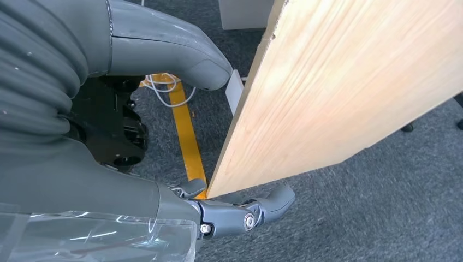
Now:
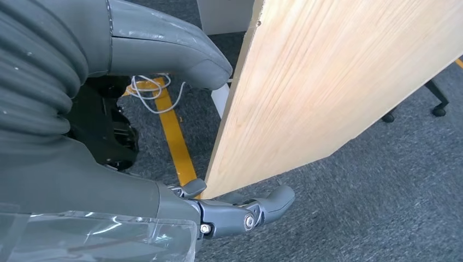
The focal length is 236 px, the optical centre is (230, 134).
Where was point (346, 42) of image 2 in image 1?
[368, 55]
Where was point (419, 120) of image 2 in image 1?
[441, 132]
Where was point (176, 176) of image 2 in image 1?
[184, 171]
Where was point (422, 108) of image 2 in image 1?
[445, 120]
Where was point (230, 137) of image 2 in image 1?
[239, 141]
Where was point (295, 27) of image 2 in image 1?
[313, 39]
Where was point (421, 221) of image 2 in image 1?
[432, 238]
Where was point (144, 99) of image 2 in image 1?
[159, 92]
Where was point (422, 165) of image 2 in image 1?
[439, 180]
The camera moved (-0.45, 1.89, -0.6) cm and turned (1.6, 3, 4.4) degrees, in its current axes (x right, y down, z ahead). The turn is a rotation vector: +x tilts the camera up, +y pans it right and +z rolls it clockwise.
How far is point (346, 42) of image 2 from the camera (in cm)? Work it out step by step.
Same point in image 1: (368, 55)
Lens distortion: small
Corrected for the turn = (368, 55) rotated by (-1.6, -3, -4.4) degrees = (345, 55)
Disparity in y = 55 - 42 = 13 px
Pixels from centre = 55 - 134 = -79 px
Depth = (focal length · move down - pixels from centre · move ahead) / disparity = (236 · 1.89 - (-79) · (-0.6)) / 13 = (446.04 - 47.4) / 13 = 398.64 / 13 = 30.7 cm
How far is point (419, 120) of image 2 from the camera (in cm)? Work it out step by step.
Same point in image 1: (441, 132)
Lens distortion: small
Corrected for the turn = (441, 132) rotated by (-1.6, -3, -4.4) degrees = (419, 124)
Disparity in y = 124 - 120 = 4 px, too small to triangulate
Depth by eye ≈ 120.3 cm
